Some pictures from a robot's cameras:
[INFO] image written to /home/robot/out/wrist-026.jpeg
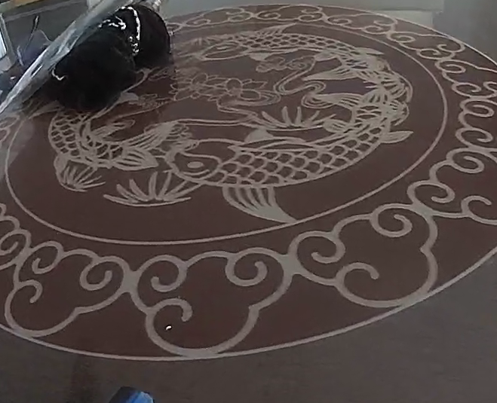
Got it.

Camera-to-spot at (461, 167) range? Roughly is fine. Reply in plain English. 17 centimetres or so.
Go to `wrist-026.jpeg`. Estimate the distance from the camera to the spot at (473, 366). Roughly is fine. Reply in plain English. Roughly 11 centimetres.
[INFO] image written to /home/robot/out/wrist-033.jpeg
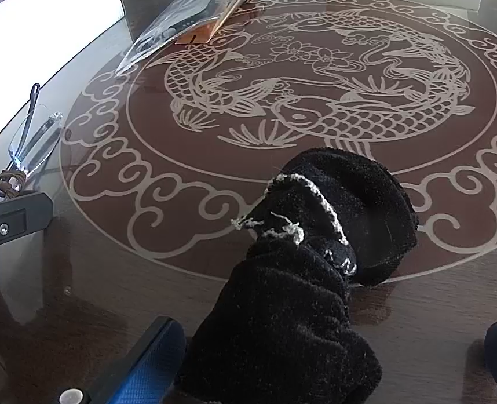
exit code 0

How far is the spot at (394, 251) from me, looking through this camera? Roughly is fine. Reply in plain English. I'd estimate 10 centimetres.
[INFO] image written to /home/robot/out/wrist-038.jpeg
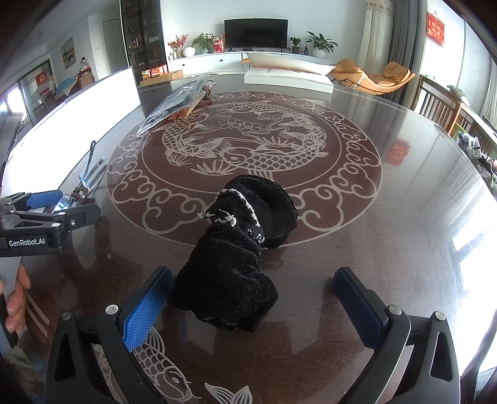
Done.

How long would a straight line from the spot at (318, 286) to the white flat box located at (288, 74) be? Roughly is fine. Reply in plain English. Best guess: 41 centimetres.
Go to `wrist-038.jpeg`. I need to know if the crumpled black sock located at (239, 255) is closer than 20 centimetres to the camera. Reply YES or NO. YES
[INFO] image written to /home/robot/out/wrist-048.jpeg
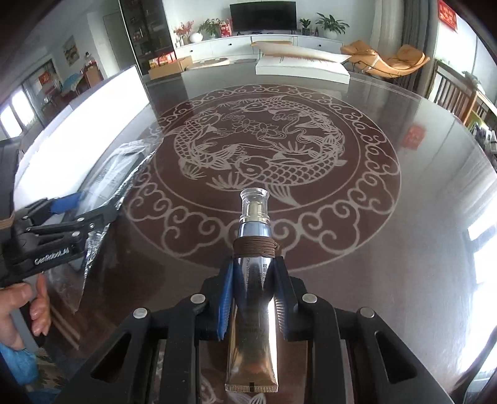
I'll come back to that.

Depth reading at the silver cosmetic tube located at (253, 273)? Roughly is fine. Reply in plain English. Somewhere near 10 centimetres.
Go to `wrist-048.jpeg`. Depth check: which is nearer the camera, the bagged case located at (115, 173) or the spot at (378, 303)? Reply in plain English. The spot at (378, 303), by the look of it.
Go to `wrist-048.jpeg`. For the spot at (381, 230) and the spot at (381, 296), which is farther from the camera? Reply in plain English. The spot at (381, 230) is more distant.
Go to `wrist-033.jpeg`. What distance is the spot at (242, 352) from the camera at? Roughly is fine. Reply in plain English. Around 8 centimetres.
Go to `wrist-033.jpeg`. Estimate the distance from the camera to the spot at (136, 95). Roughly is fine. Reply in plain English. Roughly 22 centimetres from the viewpoint.
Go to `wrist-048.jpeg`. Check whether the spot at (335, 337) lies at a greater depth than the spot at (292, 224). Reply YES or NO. NO
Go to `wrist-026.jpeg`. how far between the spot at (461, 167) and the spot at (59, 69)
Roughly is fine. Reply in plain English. My estimate is 23 centimetres.
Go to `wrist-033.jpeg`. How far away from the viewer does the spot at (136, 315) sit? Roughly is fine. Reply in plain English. Close to 12 centimetres.
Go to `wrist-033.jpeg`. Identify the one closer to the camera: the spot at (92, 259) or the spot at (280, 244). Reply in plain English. The nearer one is the spot at (280, 244).
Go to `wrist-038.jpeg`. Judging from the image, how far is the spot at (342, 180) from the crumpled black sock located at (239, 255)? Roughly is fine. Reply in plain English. Roughly 12 centimetres.
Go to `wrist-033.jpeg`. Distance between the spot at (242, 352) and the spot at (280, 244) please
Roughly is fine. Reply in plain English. ~3 centimetres
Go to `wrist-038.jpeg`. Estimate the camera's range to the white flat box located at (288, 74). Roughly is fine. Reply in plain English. 33 centimetres or so.
